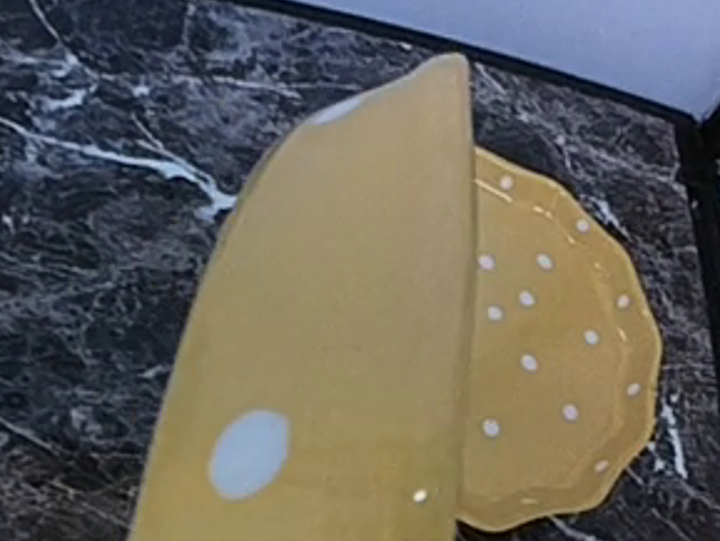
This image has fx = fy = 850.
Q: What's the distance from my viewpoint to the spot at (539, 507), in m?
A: I'd estimate 0.351 metres.
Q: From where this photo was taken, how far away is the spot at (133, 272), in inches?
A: Somewhere near 14.8 inches.
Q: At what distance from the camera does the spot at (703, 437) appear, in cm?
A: That's 41.9 centimetres.
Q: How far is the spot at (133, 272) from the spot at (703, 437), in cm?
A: It's about 29.9 centimetres.
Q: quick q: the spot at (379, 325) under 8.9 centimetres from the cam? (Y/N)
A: Y
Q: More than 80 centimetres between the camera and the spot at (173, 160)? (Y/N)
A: N
